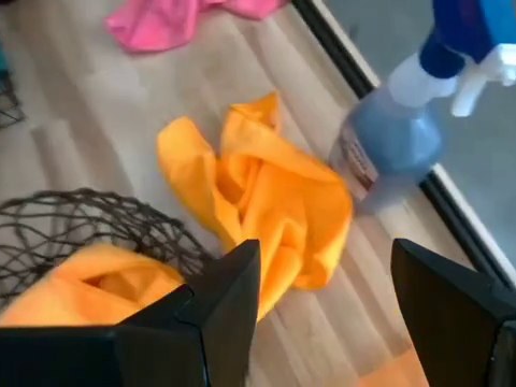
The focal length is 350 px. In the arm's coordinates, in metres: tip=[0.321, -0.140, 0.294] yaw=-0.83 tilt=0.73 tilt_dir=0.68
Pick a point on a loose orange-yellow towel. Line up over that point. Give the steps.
Loose orange-yellow towel: pixel (260, 199)
Spot straight below the gripper: (290, 308)
Gap right in the picture: about -0.037 m
Gap up in the picture: about 0.118 m
Picture right, in the arm's axes = (cos(yaw), sin(yaw)) = (cos(-0.83), sin(-0.83)) = (0.675, -0.738)
Picture up, in the arm's axes = (-sin(yaw), cos(yaw)) = (0.738, 0.675)
Move = gap right * picture right + gap up * picture up = -0.037 * (0.675, -0.738) + 0.118 * (0.738, 0.675) = (0.062, 0.107) m
New position = tip + move = (0.321, -0.140) + (0.062, 0.107) = (0.383, -0.033) m
Length of the move = sqrt(0.062^2 + 0.107^2) = 0.124 m
Lined up already (within 0.02 m)? 0.124 >= 0.02, so no
